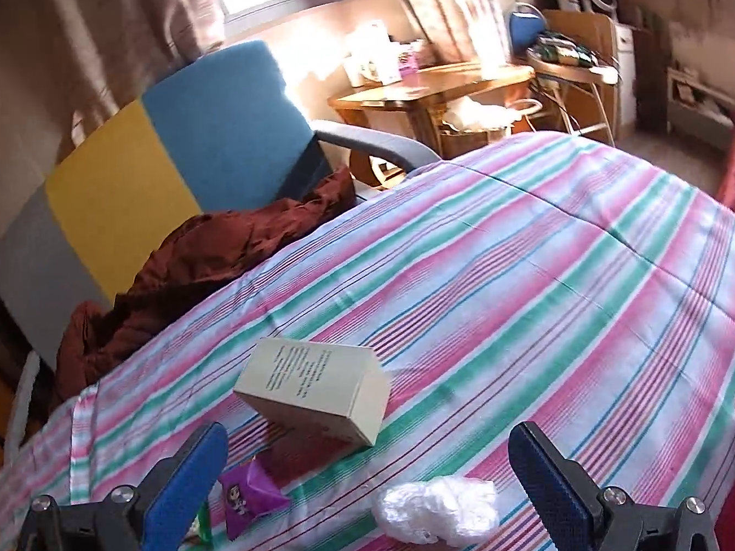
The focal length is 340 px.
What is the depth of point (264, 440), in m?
0.25
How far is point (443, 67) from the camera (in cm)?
97.8
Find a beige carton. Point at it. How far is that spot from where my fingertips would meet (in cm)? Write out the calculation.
Where the fingertips would meet: pixel (370, 417), depth ≈ 12.9 cm
Beige carton: pixel (334, 389), depth ≈ 20.5 cm
Forward = object depth - fingertip depth = 20.5 - 12.9 = 7.6 cm
Right of the fingertips ≈ -2.2 cm
Down from the fingertips ≈ 0.3 cm
Distance = √(forward² + right² + down²) = √(7.6² + (-2.2)² + 0.3²) = 7.9 cm
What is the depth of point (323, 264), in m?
0.38
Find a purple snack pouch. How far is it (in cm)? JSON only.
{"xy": [252, 495], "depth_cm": 19.2}
